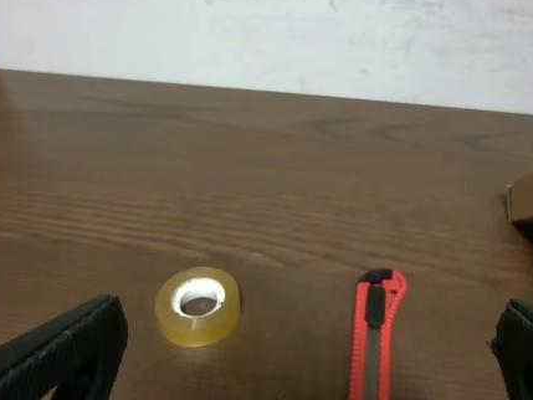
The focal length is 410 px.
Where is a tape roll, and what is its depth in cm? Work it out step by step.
Location: (190, 331)
Opposite edges: (155, 306), (239, 306)
Span in the image = 239 - 155 = 84 px
True span ≈ 5.6 cm
Depth = focal length × true span / span in the image = 410 × 5.6 / 84 = 27.3 cm
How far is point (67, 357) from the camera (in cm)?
7.5
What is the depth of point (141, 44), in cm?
60.3
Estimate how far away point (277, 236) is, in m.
0.357
